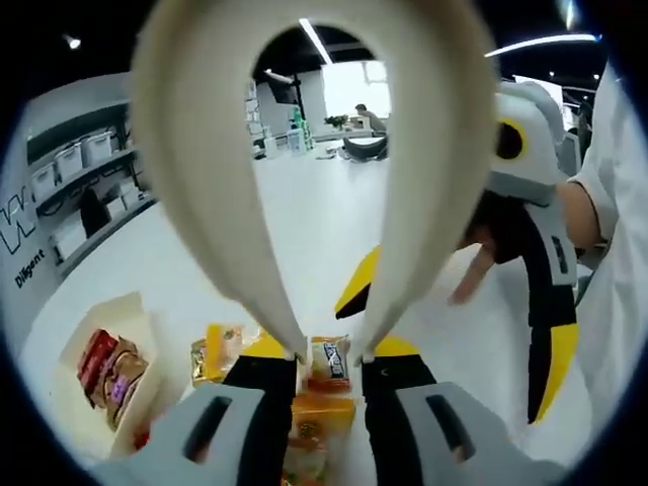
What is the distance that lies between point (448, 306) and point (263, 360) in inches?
5.74

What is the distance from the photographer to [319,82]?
348.8 centimetres

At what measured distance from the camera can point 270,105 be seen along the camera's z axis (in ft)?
11.718

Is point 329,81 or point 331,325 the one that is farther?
point 329,81

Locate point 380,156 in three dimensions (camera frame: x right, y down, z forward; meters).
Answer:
(0.172, -0.288, 0.662)

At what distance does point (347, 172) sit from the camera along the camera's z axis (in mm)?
561

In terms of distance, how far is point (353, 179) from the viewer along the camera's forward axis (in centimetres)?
49.5

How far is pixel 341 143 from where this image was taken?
1.200 m

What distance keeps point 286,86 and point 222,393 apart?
6.833ft

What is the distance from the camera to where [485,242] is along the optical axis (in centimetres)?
14.0

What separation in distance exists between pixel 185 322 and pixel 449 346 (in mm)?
232

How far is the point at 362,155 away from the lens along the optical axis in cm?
66.4

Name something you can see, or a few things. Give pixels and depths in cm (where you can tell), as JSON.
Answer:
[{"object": "shallow cream container", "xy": [137, 309]}, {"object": "white table", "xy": [314, 223], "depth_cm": 31.6}, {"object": "small orange-and-white snack packet", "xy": [329, 362]}]

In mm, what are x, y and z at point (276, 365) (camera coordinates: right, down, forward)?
(-22, 52, 79)

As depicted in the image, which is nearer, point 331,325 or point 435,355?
point 435,355

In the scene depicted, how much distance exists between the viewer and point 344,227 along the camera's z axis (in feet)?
0.954

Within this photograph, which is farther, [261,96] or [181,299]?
[261,96]

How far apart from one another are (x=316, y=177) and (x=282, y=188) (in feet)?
0.331
